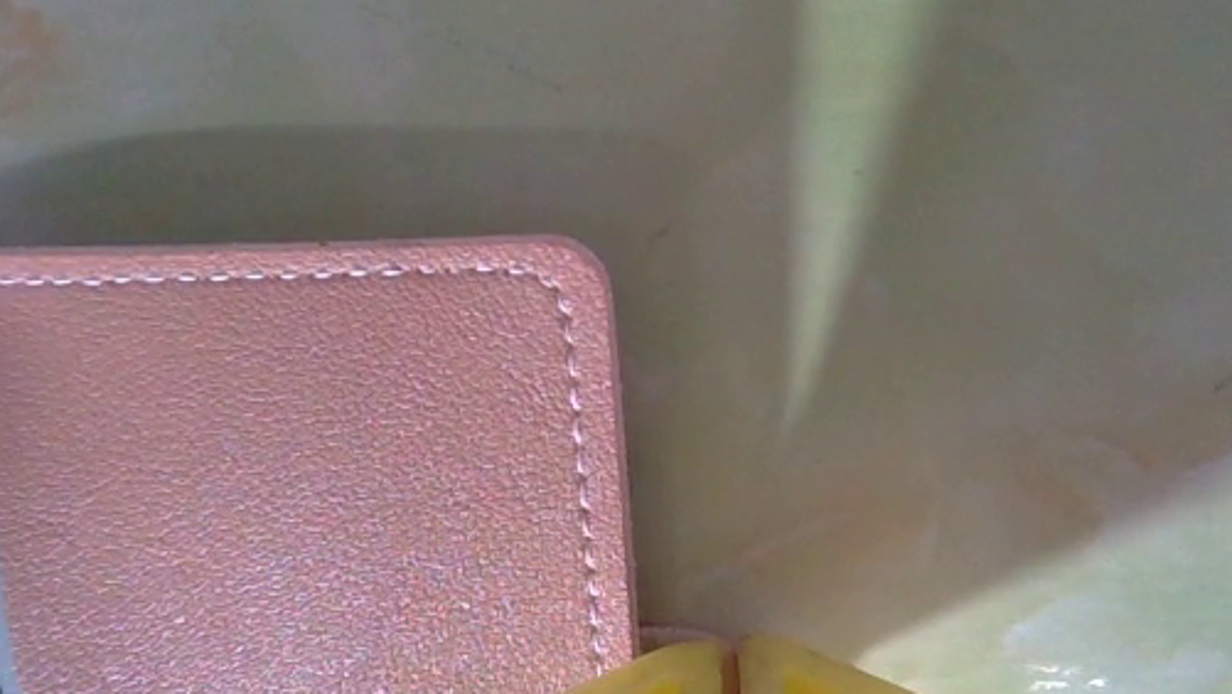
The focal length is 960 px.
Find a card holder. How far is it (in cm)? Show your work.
Pixel: (303, 488)
Endpoints: (4, 583), (624, 540)
Span in pixels = √((624 − 4)² + (583 − 540)²) = 621 px
Physical span ≈ 5.8 cm
Depth = focal length × physical span ÷ span in pixels = 960 × 5.8 ÷ 621 = 9.0 cm
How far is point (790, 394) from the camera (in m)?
0.09
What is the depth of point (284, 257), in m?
0.09
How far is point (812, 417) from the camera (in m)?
0.09
